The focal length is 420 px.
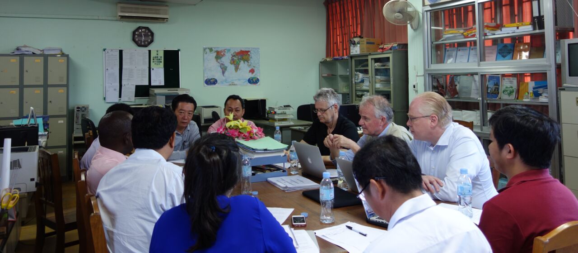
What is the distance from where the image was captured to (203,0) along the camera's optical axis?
707cm

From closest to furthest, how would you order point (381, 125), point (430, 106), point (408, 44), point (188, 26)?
point (430, 106) → point (381, 125) → point (408, 44) → point (188, 26)

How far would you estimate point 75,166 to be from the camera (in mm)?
2574

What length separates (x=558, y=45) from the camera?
13.5 feet

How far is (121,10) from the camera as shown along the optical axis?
21.0 feet

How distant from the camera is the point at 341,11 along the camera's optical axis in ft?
25.0

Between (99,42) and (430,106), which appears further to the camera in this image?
(99,42)

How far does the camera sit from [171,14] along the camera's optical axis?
22.6 feet

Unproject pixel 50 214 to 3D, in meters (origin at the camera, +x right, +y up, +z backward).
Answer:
(-2.13, -0.78, -3.79)

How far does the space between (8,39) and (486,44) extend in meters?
6.33

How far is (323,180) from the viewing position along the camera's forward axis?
2.16 meters

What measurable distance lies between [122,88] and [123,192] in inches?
209

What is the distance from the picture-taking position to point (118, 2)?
648 cm

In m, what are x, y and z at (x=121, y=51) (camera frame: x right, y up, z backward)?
(-2.60, 1.15, -6.56)

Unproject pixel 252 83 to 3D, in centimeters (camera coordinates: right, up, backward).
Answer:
(-65, 76, -748)

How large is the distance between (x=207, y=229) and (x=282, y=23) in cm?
690

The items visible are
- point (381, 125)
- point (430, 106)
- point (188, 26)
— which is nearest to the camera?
point (430, 106)

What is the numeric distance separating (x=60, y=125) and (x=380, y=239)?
6088 mm

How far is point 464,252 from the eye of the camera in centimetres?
105

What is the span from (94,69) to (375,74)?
170 inches

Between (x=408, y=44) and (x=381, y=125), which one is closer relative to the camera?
(x=381, y=125)

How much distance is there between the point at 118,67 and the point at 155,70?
1.79 feet
